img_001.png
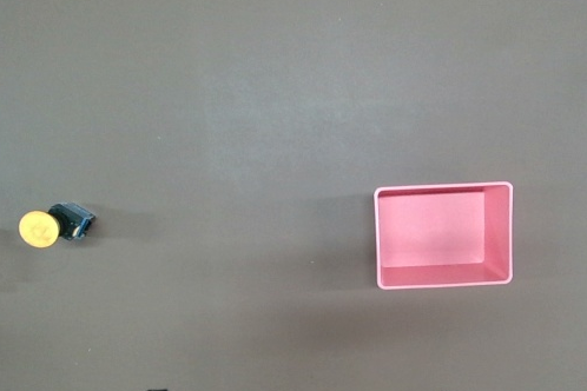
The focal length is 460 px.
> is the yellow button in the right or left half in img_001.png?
Left
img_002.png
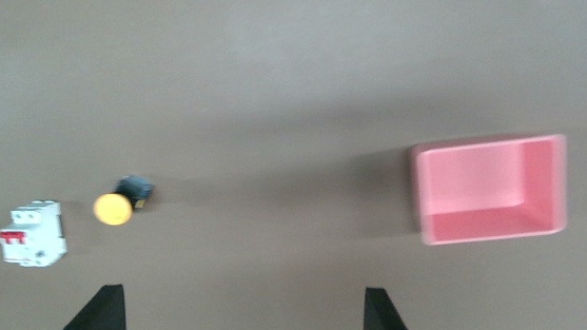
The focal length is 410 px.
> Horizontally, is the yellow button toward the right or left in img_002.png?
Left
